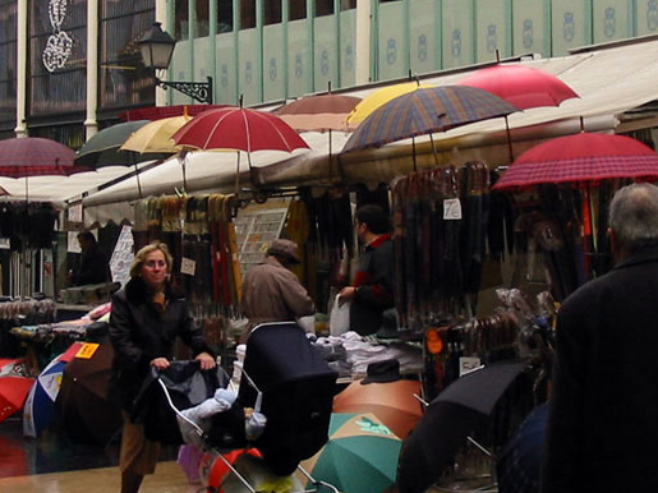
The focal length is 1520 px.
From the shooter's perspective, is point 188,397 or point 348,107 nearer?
point 188,397

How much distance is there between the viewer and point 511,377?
9.21m

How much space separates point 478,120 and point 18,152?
704cm

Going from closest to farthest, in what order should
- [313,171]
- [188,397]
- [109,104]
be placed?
1. [188,397]
2. [313,171]
3. [109,104]

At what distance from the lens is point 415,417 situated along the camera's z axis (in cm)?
995

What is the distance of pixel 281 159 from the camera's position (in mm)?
13065

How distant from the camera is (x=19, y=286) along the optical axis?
19621 millimetres

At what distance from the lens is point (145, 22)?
78.1 ft

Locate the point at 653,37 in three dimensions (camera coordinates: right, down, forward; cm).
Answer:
(286, -185, 1353)

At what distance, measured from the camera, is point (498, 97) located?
32.7 feet

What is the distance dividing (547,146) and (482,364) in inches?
57.1

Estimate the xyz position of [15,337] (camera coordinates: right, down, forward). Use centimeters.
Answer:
(-314, 92, 1515)

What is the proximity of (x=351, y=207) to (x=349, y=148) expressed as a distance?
3.00 metres

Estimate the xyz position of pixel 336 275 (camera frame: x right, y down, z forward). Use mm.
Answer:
(67, 253, 13414)

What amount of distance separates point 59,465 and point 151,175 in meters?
3.91

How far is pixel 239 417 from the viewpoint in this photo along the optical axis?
8.65 meters

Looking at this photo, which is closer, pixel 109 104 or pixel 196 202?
pixel 196 202

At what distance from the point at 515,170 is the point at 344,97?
4742mm

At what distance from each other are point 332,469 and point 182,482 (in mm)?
2275

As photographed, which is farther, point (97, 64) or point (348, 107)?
point (97, 64)

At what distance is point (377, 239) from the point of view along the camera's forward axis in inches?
447

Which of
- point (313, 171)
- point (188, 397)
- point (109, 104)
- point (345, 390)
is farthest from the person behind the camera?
point (109, 104)

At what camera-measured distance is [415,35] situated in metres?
18.1
